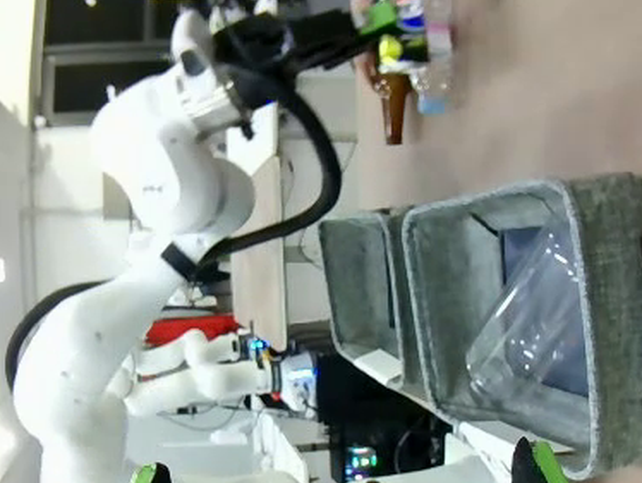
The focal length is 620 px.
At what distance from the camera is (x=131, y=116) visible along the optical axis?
0.65 meters

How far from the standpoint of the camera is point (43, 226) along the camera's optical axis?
5476 millimetres

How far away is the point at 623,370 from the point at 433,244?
0.29 meters

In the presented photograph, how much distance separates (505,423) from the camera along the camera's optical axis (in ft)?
1.91

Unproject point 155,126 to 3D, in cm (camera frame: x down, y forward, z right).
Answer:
(-12.3, 63.2, -17.2)

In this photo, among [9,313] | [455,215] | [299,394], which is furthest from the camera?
[9,313]

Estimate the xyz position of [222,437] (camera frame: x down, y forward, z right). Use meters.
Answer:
(0.911, 2.806, -0.467)

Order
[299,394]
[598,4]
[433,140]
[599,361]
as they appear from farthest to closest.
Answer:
1. [299,394]
2. [433,140]
3. [598,4]
4. [599,361]

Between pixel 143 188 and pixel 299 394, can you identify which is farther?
pixel 299 394

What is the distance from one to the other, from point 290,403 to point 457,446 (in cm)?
103.0

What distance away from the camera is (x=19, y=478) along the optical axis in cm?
441.5

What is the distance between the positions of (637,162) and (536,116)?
0.16 m

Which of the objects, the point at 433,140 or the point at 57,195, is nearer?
the point at 433,140

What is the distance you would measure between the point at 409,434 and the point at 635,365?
6.185ft

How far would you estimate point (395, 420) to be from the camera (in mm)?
2132

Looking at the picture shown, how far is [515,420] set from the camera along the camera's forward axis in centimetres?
58.6

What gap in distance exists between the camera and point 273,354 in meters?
2.08

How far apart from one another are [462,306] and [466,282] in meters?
0.03

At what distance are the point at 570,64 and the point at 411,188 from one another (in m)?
0.41

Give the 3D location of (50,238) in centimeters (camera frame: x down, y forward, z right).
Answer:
(-8.2, 548.6, -252.1)

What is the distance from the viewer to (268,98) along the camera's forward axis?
61.9 centimetres

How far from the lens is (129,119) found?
0.65m

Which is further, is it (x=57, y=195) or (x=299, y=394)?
(x=57, y=195)
